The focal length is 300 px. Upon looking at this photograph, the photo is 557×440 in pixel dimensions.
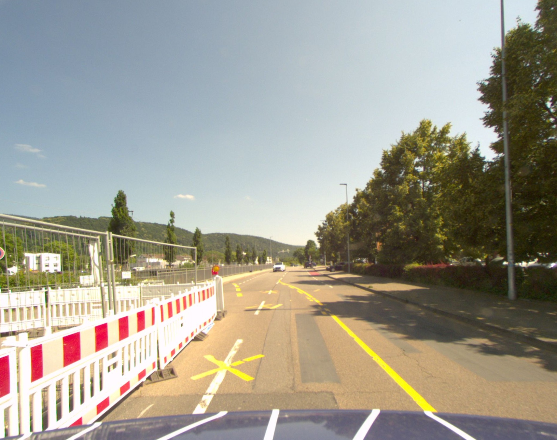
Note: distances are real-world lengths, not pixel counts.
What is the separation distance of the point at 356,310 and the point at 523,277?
534 centimetres

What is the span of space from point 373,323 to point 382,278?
1533cm

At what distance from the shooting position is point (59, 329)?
7158 millimetres

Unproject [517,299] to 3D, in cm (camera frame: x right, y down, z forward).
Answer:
(754, 253, 913)

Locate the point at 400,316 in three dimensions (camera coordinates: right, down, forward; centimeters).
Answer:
(376, 297, 880)

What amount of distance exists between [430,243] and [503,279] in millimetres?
8640

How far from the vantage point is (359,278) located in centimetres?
2339

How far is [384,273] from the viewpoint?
21.6 m

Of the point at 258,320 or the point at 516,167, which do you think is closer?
the point at 258,320

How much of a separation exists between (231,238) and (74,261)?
4295 cm

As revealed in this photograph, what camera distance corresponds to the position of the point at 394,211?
19.7 meters

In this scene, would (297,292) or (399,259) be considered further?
(399,259)

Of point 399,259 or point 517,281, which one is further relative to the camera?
point 399,259

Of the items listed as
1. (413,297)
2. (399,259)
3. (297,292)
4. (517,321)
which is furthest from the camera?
(399,259)

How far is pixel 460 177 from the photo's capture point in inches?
474

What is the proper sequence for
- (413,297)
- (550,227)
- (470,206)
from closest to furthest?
(550,227)
(470,206)
(413,297)

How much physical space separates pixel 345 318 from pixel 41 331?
26.2 feet

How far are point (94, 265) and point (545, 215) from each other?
12.0 metres

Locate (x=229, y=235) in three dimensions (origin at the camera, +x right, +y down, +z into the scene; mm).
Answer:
(-7602, 2665, 45981)

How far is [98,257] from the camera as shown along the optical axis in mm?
3671

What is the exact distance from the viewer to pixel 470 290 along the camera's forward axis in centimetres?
1174

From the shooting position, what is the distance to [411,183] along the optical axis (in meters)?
22.1

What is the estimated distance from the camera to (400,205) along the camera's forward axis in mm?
21979
